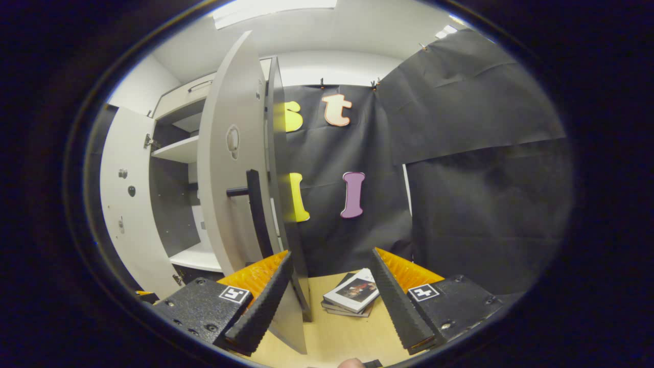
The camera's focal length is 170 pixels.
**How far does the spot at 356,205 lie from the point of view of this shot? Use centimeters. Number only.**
94.8

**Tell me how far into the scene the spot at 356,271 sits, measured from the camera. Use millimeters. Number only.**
842

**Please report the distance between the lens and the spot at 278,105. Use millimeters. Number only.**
485

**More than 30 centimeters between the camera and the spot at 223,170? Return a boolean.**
false

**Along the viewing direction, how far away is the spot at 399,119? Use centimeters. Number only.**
80.6

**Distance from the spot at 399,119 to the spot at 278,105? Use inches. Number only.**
26.8

